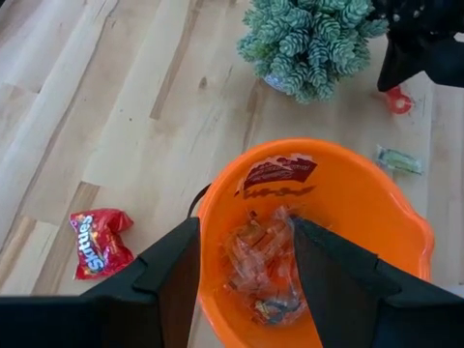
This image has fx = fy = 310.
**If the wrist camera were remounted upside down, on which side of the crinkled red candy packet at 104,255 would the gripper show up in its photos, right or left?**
left

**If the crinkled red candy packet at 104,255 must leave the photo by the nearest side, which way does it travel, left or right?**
left

